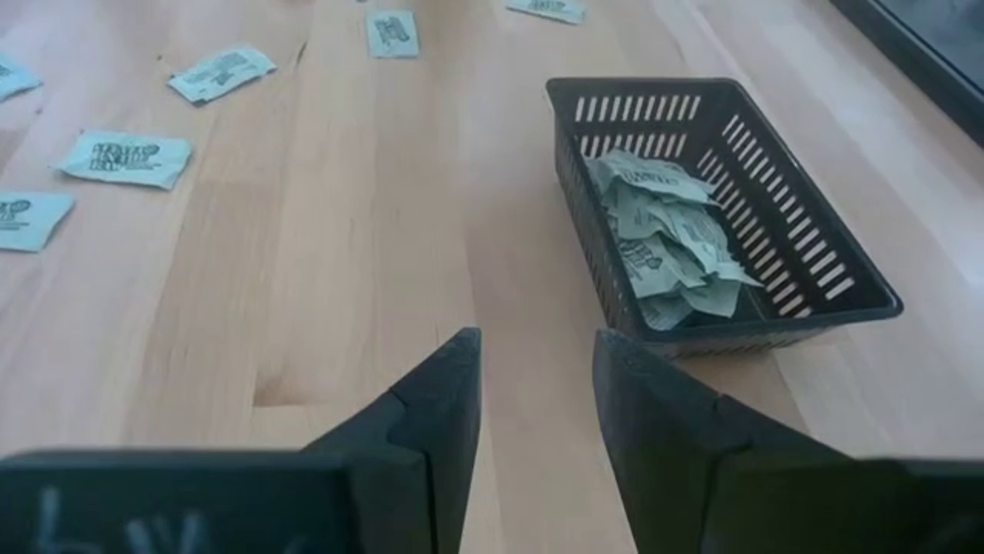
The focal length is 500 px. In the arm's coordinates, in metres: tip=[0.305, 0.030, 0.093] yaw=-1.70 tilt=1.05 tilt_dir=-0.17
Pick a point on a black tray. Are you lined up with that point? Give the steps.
Black tray: pixel (800, 231)
Going straight down, the gripper lands at: (499, 495)
Gap right in the picture: about 0.139 m
Gap up in the picture: about 0.110 m
Picture right, in the arm's axes = (cos(yaw), sin(yaw)) = (cos(-1.70), sin(-1.70)) = (-0.129, -0.992)
Picture up, in the arm's axes = (-sin(yaw), cos(yaw)) = (0.992, -0.129)
Move = gap right * picture right + gap up * picture up = 0.139 * (-0.129, -0.992) + 0.110 * (0.992, -0.129) = (0.091, -0.152) m
Target = tip + move = (0.305, 0.030) + (0.091, -0.152) = (0.396, -0.122) m
Length of the move = sqrt(0.091^2 + (-0.152)^2) = 0.177 m
Lined up (within 0.02 m)? 0.177 >= 0.02, so no
